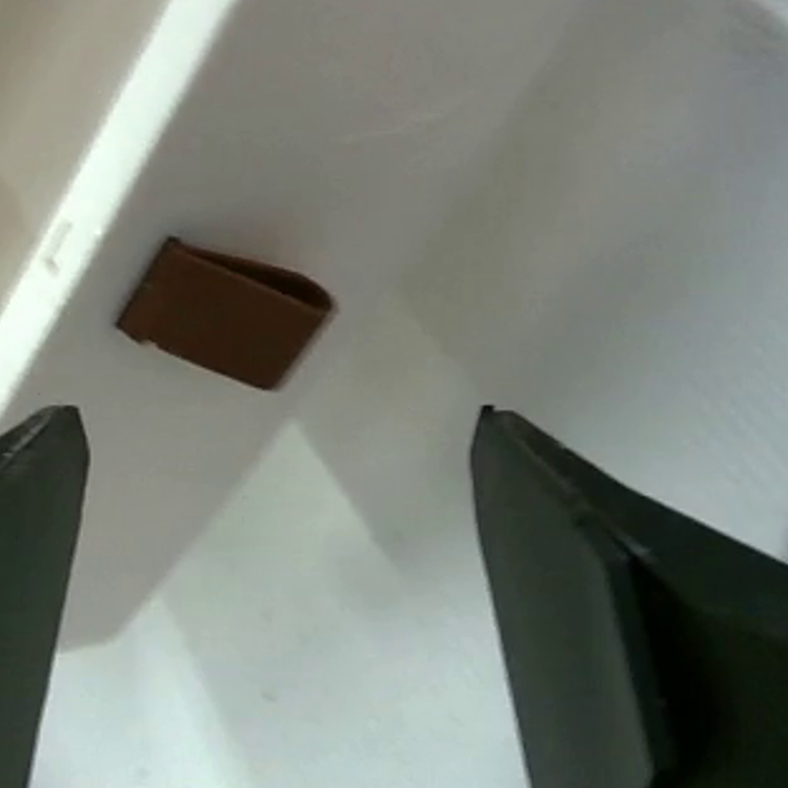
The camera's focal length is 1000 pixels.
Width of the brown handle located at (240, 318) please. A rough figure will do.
20 mm
